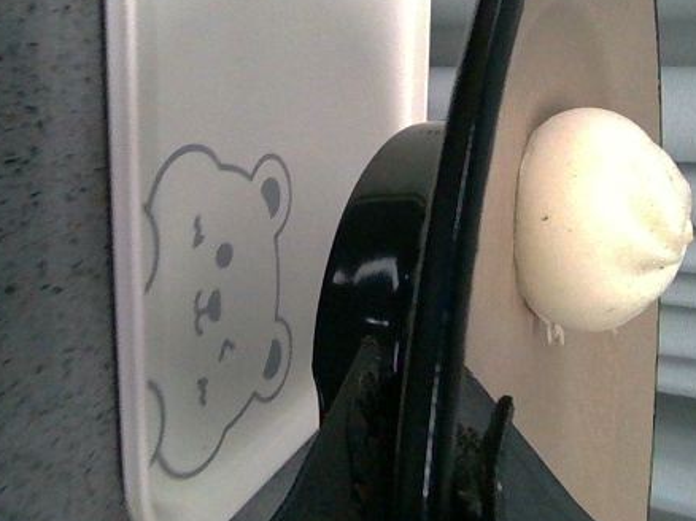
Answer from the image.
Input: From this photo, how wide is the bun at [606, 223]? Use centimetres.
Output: around 3.9cm
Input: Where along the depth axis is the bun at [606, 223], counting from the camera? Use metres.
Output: around 0.139m
